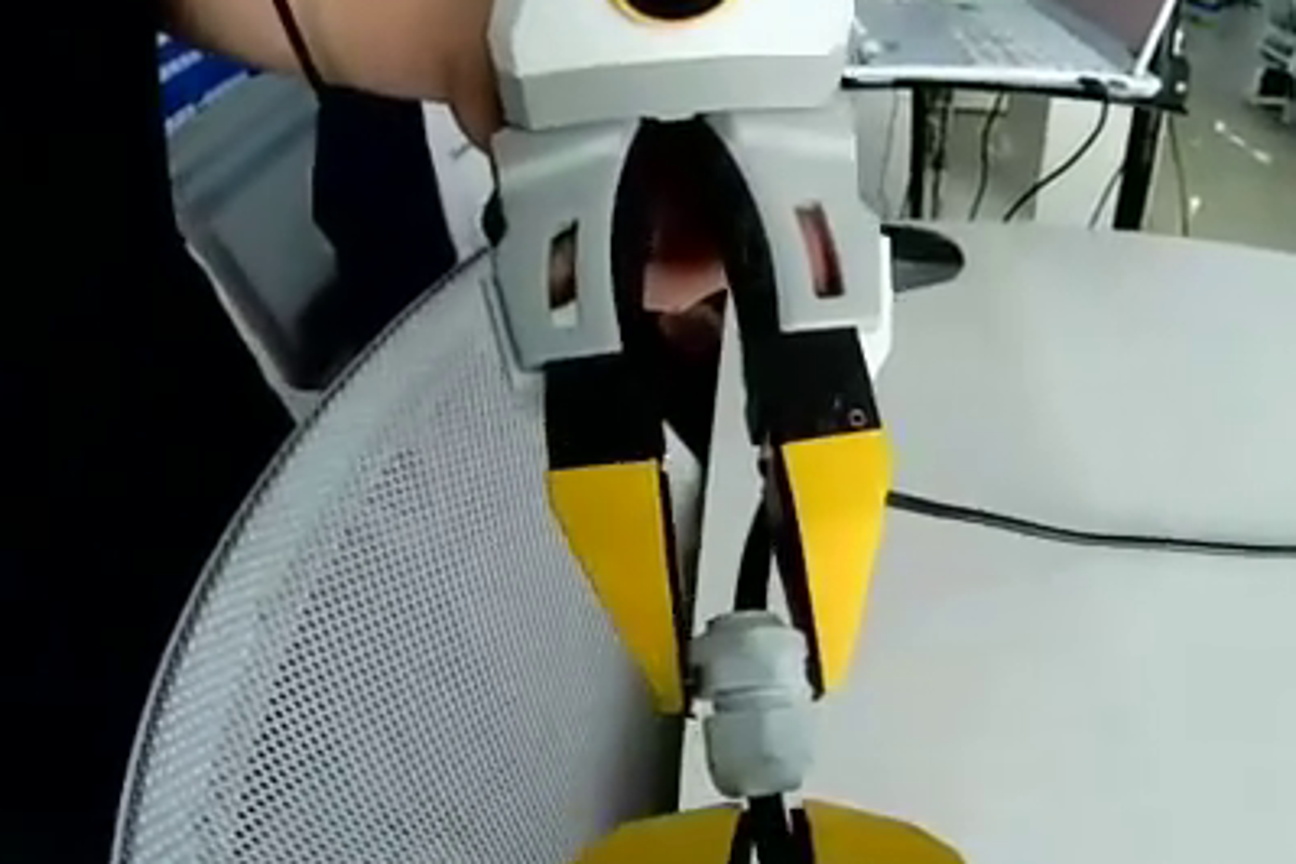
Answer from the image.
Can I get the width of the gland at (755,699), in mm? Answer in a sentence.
Side to side, the width of the gland at (755,699) is about 21 mm.
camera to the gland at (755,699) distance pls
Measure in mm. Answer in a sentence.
The distance from the camera to the gland at (755,699) is 113 mm.
